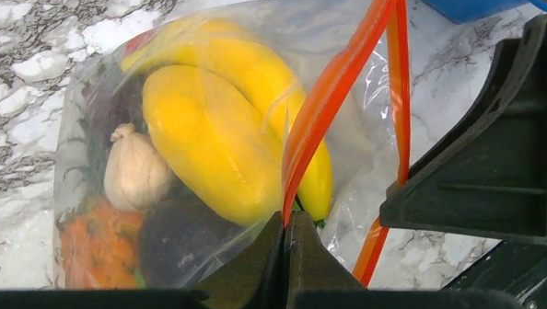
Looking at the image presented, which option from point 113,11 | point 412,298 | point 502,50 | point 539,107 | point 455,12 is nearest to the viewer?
point 412,298

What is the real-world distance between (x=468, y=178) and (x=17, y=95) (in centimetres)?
34.0

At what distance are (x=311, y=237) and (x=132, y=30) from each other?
30.5 centimetres

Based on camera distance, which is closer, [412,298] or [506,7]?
[412,298]

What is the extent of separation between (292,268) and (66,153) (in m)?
0.301

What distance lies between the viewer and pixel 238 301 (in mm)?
70

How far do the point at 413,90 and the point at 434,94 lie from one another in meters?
0.025

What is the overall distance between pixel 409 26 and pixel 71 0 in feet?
1.020

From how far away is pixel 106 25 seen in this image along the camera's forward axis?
0.353m

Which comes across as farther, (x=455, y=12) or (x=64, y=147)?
(x=455, y=12)

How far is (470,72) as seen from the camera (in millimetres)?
411

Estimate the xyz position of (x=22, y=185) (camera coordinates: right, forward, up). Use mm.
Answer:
(-199, 334, -25)

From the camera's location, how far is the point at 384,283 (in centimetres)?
38.0

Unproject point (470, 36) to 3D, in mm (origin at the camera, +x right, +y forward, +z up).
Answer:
(211, 414, 127)

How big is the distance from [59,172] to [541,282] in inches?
19.25

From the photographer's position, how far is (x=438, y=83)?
0.403 meters

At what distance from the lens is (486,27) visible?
418 millimetres

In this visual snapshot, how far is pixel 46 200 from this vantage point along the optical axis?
0.336 meters

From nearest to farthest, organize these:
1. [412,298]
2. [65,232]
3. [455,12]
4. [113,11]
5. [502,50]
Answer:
[412,298], [502,50], [65,232], [113,11], [455,12]

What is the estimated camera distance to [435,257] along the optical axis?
1.282 feet

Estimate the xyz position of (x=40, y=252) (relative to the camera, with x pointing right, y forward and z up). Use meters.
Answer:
(-0.186, 0.332, -0.079)

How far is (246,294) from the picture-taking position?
2.88 inches

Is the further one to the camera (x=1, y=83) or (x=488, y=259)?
(x=488, y=259)
